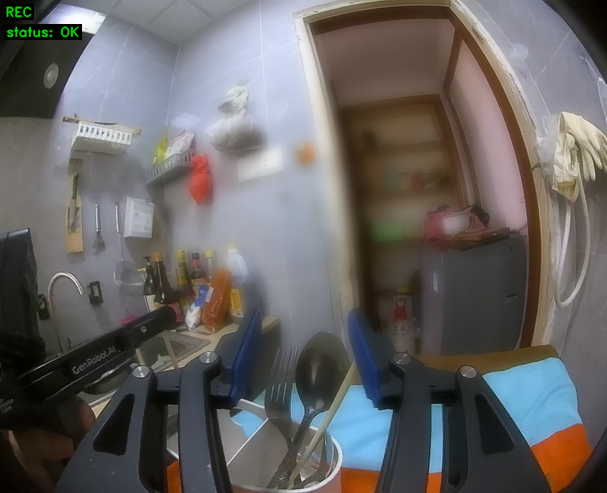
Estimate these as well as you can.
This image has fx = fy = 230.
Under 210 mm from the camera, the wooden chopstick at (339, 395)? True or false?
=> true
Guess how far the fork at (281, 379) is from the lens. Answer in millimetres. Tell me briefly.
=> Somewhere near 144 mm.
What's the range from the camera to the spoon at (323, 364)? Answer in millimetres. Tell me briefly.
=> Roughly 124 mm from the viewpoint.
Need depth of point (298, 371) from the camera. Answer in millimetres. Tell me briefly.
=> Its depth is about 128 mm.
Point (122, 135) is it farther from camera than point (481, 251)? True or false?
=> false
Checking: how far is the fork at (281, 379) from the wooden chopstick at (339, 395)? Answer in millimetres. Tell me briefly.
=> Estimated: 46 mm.
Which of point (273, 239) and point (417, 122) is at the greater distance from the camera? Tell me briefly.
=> That's point (417, 122).
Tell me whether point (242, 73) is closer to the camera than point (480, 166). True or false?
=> true
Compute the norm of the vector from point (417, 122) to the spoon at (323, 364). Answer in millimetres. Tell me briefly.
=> Estimated: 2189 mm.
